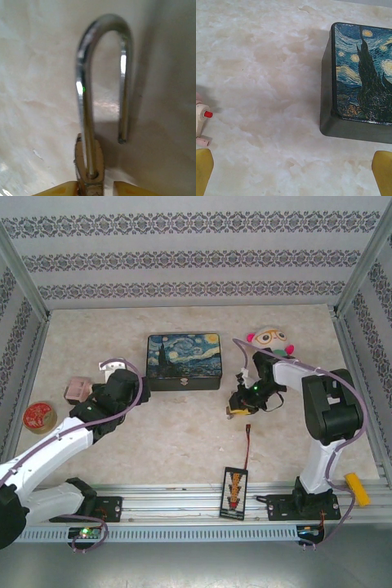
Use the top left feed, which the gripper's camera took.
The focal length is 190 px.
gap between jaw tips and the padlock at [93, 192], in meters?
approx. 0.012 meters
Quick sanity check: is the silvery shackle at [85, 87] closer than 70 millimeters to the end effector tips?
yes
